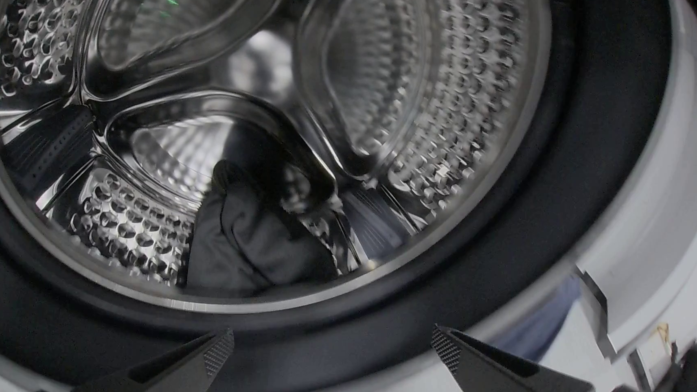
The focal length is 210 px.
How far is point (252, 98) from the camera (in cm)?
22.7
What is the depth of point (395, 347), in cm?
12.6
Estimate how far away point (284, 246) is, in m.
0.23
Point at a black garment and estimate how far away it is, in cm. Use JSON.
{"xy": [248, 248], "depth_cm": 21.6}
